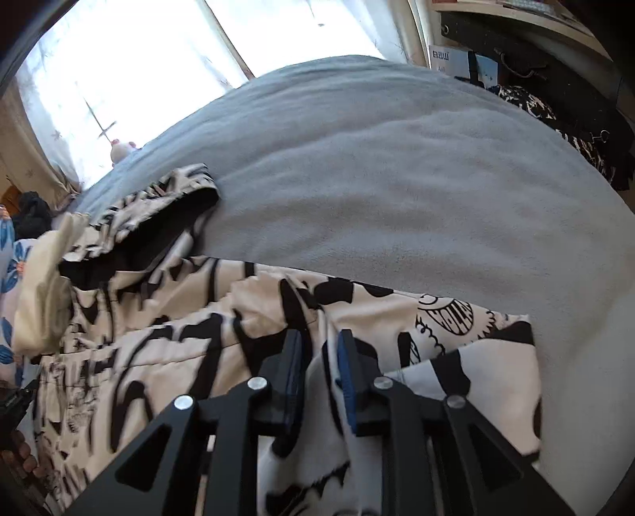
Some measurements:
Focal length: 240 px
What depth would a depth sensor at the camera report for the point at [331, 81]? 39.9 centimetres
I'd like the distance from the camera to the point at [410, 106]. 27.0 centimetres
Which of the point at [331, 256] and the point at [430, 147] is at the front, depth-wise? the point at [331, 256]
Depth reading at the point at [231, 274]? 16.8 centimetres
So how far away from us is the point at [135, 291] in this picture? 18.1 centimetres
